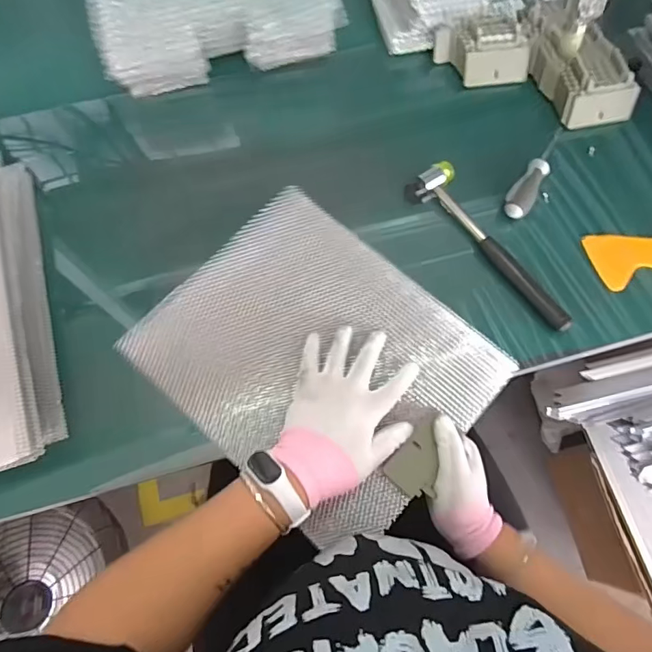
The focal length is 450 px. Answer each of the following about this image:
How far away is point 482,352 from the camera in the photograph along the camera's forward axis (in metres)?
0.494

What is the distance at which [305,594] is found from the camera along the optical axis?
0.976 feet

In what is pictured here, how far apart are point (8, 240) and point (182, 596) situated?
1.305 ft

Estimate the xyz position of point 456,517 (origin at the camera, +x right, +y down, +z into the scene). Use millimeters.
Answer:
(122, 179, 426)

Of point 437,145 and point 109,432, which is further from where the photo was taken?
point 109,432

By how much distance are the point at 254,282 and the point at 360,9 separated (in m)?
0.490

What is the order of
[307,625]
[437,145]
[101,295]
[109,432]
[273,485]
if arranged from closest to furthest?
[307,625]
[273,485]
[437,145]
[101,295]
[109,432]

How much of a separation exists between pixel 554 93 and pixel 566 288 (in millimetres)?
415

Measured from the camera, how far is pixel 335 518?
0.443 meters

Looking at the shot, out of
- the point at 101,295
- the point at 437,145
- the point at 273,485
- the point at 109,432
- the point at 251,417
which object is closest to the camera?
the point at 273,485

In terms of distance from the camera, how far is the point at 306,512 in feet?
1.287

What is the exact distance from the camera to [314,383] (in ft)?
1.509

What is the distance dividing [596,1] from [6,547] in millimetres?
1085

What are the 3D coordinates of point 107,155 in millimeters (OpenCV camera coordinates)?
(-474, -370, 985)

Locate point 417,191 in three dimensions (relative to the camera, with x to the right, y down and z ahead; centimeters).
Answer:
(10.8, -16.0, 53.8)

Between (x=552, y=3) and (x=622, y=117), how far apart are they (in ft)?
0.594

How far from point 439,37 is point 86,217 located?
81.0 cm

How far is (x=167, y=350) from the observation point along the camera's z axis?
48.3cm

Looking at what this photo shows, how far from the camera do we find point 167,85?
0.603 metres

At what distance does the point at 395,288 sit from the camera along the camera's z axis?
0.511 meters

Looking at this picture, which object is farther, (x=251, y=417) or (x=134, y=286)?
(x=134, y=286)

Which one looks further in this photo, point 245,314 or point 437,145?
point 437,145

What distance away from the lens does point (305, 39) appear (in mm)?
588
